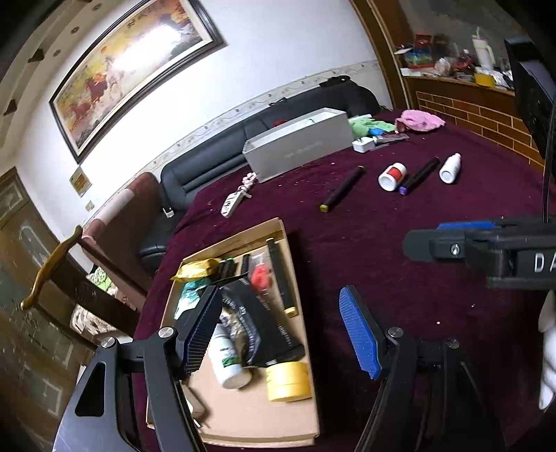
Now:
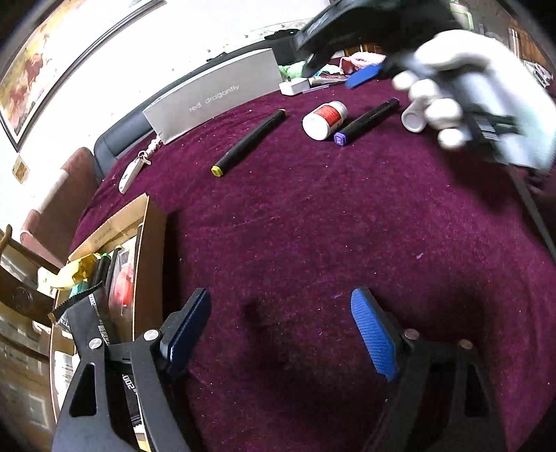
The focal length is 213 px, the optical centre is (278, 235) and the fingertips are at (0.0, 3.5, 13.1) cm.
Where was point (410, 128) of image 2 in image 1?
[445, 180]
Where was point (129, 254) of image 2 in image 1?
[261, 258]
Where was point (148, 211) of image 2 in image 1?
[285, 230]
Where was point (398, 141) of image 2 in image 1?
[438, 191]
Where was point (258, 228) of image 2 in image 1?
[362, 243]
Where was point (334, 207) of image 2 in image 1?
[406, 231]
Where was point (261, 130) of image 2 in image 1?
[349, 182]
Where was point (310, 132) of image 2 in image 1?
[383, 186]
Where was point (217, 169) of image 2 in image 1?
[325, 207]
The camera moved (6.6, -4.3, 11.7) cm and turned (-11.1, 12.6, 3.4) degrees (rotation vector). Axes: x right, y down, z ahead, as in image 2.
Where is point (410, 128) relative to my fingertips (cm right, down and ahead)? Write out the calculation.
Same point in image 1: (445, 180)
Lens distortion: too large to triangulate
Depth by eye: about 18.2 cm
Right of the camera: about 14.8 cm
Down from the camera: about -12.0 cm
Offset = (right, down, depth) - fingertips = (14.8, -12.0, 18.2) - (0.0, 3.5, 13.1) = (14.8, -15.5, 5.1) cm
Would closing now pinch that exact spot? no
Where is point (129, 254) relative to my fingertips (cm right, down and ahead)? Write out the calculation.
Same point in image 1: (261, 258)
Lens distortion: too large to triangulate
Depth by eye: about 19.7 cm
Right of the camera: about -16.7 cm
Down from the camera: about 2.1 cm
Offset = (right, down, depth) - fingertips = (-16.7, 2.1, 19.7) - (0.0, 3.5, 13.1) = (-16.7, -1.4, 6.6) cm
Would closing now pinch that exact spot? no
